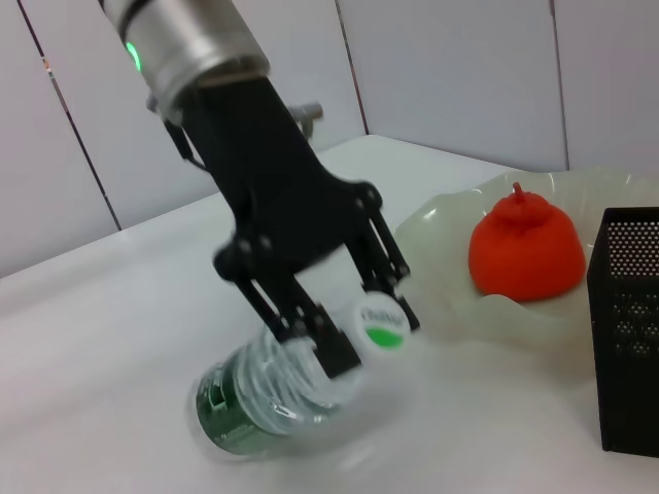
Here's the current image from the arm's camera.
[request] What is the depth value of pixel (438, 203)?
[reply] It's roughly 54.2 cm from the lens.
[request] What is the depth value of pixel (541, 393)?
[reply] It's roughly 39.1 cm from the lens.
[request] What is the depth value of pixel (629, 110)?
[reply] It's roughly 56.3 cm from the lens.
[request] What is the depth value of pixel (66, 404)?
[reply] It's roughly 51.8 cm from the lens.
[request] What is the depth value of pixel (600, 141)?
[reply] It's roughly 60.6 cm from the lens.
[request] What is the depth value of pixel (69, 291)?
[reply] It's roughly 72.9 cm from the lens.
